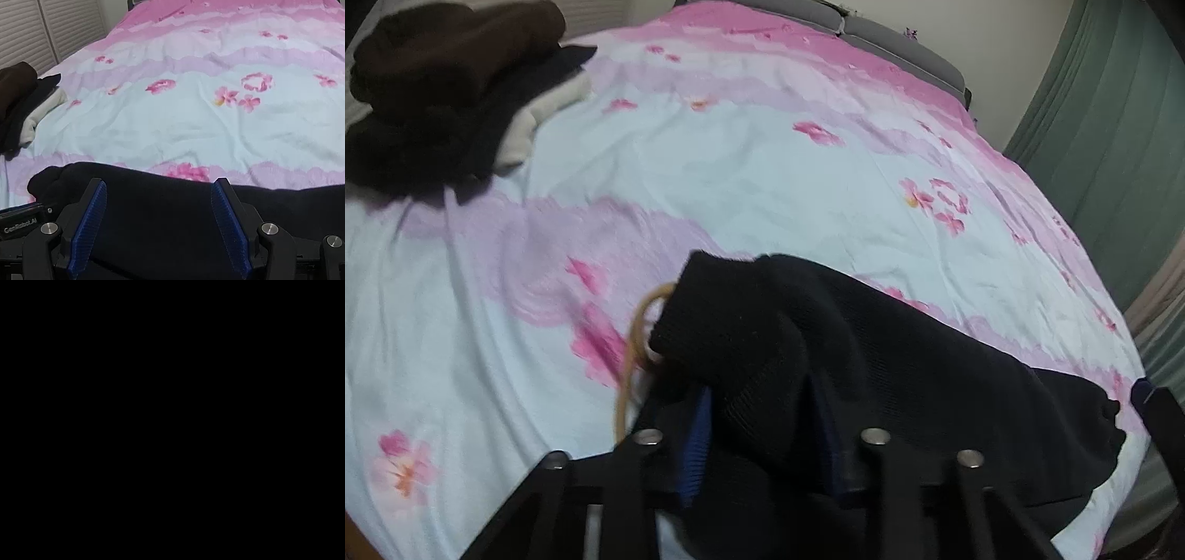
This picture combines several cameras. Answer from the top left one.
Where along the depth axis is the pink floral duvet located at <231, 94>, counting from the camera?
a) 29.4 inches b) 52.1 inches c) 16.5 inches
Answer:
c
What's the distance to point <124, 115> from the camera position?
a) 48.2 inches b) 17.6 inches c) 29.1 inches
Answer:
b
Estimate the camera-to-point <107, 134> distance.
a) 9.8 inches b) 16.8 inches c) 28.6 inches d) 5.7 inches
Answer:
b
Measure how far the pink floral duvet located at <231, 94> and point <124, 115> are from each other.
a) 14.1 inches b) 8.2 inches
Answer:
b
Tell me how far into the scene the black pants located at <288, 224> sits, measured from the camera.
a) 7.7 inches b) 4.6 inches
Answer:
a
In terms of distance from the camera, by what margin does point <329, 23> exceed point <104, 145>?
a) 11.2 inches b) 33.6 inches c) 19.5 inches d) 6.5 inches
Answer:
a
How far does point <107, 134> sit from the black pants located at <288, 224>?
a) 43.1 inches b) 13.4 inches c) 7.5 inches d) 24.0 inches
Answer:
b
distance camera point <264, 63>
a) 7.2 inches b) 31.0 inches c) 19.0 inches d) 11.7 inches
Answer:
c
